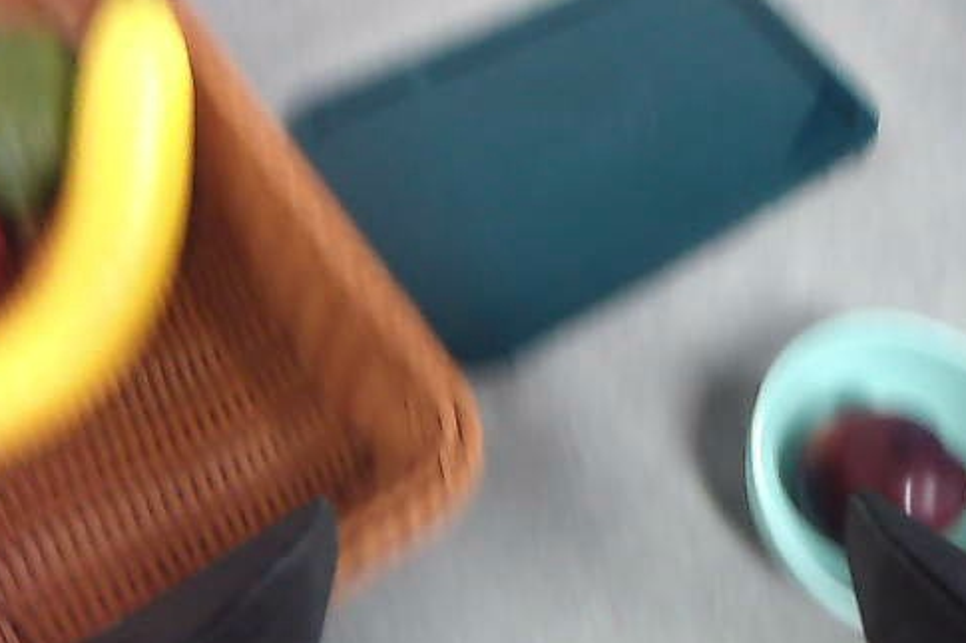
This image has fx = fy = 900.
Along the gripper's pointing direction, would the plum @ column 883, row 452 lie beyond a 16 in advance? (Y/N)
N
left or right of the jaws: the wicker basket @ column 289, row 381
left
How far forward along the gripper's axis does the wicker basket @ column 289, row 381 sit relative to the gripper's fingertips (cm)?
22.1 cm
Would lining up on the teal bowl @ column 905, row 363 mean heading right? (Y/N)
Y
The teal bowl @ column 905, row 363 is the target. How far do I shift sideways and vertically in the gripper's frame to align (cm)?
right 12.7 cm / down 8.3 cm
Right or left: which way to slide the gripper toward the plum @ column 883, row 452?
right
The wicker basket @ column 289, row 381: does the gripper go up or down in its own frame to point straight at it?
down
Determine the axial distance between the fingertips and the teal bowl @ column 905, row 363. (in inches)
9.3 in
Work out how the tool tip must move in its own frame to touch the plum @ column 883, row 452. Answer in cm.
right 10.5 cm / down 9.7 cm / forward 18.8 cm
